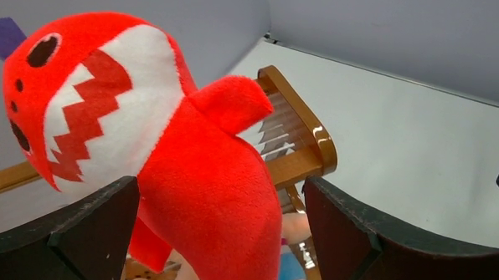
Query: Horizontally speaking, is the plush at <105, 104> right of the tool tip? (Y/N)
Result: N
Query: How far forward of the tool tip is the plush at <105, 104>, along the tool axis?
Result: 25 mm
